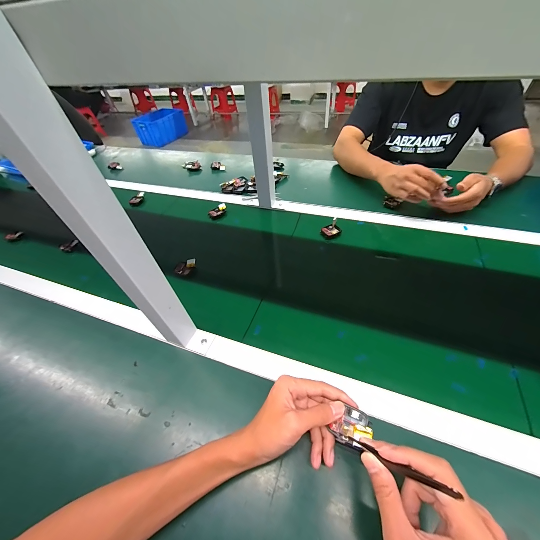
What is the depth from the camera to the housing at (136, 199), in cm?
76.4
